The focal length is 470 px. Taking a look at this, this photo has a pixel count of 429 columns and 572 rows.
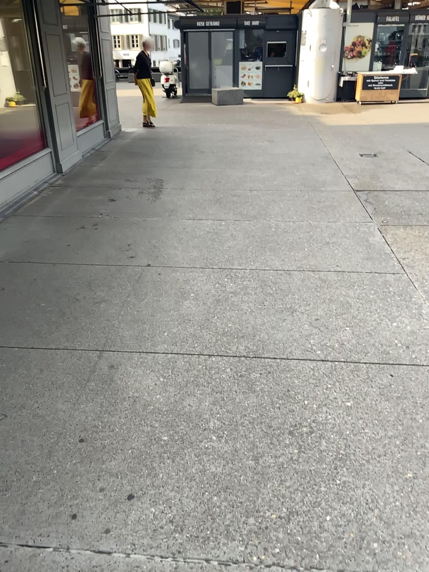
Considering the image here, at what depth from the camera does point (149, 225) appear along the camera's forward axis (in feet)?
14.2

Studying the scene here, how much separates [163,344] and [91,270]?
1.16 meters

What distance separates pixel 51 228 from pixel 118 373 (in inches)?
95.2

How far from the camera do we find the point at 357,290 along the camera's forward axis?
124 inches

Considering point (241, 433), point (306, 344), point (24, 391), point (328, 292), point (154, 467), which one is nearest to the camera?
point (154, 467)

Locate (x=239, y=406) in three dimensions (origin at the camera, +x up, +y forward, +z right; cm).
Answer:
(-57, 214, 12)

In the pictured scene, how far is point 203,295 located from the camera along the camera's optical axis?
312 centimetres

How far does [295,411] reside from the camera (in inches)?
83.0

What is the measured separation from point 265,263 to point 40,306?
1620 millimetres

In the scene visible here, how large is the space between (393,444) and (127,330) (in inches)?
59.5

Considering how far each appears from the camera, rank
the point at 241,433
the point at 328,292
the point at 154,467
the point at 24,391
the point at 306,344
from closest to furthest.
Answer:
the point at 154,467, the point at 241,433, the point at 24,391, the point at 306,344, the point at 328,292

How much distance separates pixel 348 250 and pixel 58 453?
2.71 meters

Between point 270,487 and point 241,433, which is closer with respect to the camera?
point 270,487

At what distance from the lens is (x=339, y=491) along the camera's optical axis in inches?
67.5

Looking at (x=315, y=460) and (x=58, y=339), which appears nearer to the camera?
(x=315, y=460)

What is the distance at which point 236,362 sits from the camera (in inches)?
96.2

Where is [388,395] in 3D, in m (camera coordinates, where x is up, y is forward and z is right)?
(-0.53, 2.19, 0.81)

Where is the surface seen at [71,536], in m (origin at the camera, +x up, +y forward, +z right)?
(-0.85, 1.57, -0.47)

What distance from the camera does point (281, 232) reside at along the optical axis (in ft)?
13.7

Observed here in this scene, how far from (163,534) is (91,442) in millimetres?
523

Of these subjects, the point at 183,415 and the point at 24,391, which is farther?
the point at 24,391

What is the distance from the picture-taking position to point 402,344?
257 centimetres

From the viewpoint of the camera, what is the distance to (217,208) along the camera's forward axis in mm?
4773
